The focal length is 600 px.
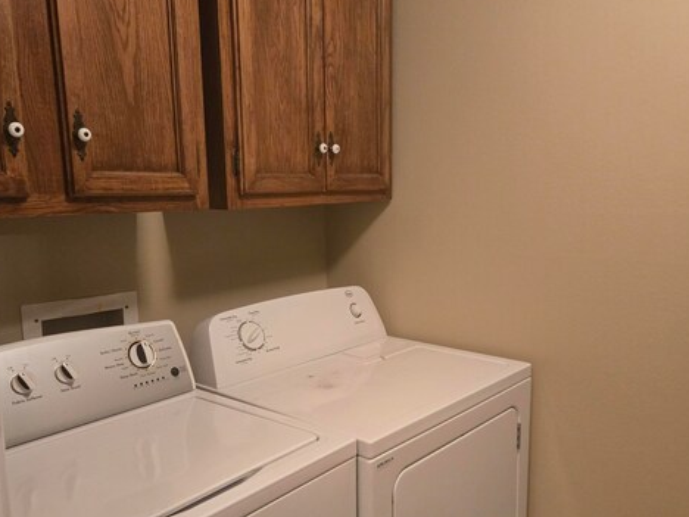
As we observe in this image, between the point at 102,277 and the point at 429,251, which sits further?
the point at 429,251

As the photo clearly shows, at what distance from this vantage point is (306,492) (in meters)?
1.10

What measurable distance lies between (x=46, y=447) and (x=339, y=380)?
74cm

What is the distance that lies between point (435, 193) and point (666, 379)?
0.85 metres

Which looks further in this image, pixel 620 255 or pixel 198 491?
pixel 620 255

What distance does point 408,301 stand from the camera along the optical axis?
2066mm

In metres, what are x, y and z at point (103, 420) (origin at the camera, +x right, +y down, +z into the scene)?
(-0.55, 0.37, 1.32)

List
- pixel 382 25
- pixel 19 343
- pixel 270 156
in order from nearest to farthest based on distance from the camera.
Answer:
pixel 19 343 < pixel 270 156 < pixel 382 25

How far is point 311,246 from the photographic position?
2226 millimetres

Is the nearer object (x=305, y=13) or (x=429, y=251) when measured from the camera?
(x=305, y=13)

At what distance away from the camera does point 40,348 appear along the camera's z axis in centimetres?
129

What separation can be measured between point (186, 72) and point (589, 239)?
3.71 feet

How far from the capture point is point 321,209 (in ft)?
7.37

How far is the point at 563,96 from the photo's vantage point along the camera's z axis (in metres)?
1.66

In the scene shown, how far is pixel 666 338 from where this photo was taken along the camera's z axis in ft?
5.09

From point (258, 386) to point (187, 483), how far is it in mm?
565

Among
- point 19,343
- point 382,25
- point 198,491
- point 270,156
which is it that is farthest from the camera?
point 382,25

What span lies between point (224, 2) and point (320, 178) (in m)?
0.52

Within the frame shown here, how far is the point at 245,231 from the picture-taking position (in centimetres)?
199

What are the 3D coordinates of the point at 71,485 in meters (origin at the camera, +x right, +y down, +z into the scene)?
(-0.48, 0.40, 1.02)

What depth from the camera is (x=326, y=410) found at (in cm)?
139

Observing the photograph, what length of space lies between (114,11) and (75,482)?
93 cm

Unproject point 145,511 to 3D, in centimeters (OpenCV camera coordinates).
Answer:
(-32, 41, 93)
